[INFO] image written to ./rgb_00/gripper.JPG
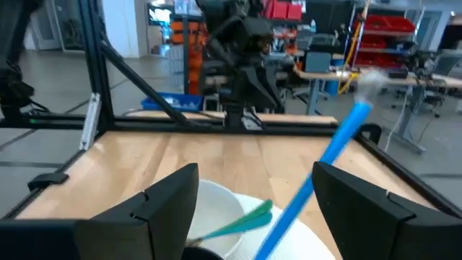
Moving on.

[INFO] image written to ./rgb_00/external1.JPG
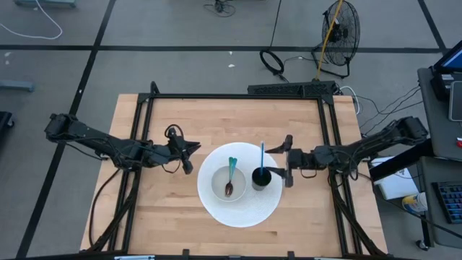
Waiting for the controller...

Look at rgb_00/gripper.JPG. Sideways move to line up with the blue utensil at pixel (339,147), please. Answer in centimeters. Right: 4.0 centimeters
